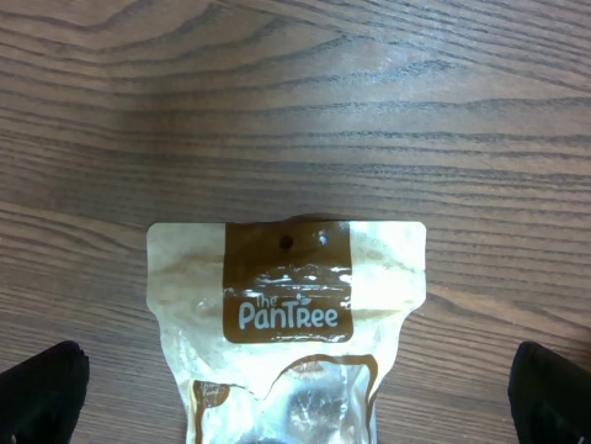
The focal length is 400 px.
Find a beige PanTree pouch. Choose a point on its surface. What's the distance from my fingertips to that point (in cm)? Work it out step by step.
Where the fingertips would meet: pixel (288, 364), depth ≈ 9.5 cm
Beige PanTree pouch: pixel (283, 297), depth ≈ 21.5 cm
Forward = object depth - fingertip depth = 21.5 - 9.5 = 12.0 cm
Right of the fingertips ≈ -0.4 cm
Down from the fingertips ≈ 0.6 cm
Straight-line distance = √(forward² + right² + down²) = √(12.0² + (-0.4)² + 0.6²) = 12.0 cm
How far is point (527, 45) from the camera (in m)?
0.198
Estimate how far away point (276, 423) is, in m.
0.250
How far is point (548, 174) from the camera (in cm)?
21.8
